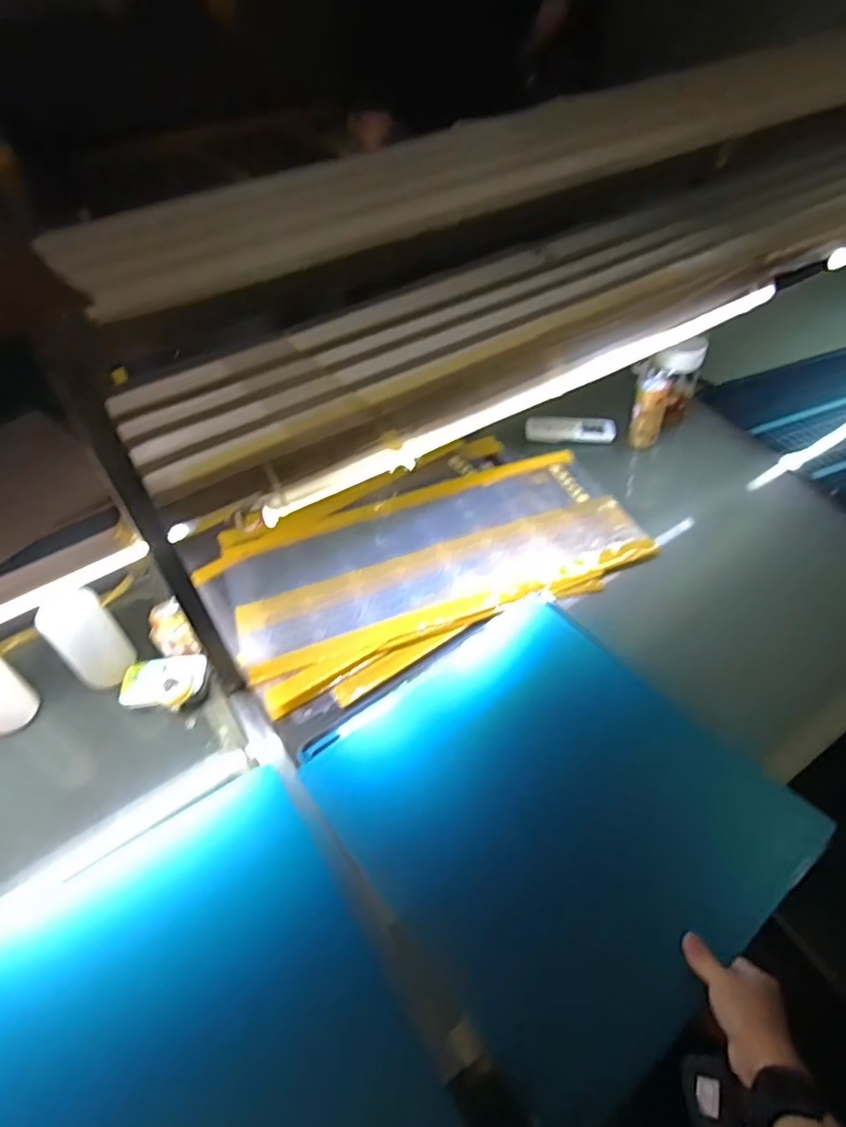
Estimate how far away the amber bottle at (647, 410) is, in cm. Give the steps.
Endpoints: (660, 370), (638, 450)
Physical size ~ 15.5 cm
Size in the image = sqrt((660 - 638)**2 + (450 - 370)**2) = 83 px
Focal length ~ 630 px
Distance = focal length * physical size / size in the image = 630 * 15.5 / 83 = 117.7 cm
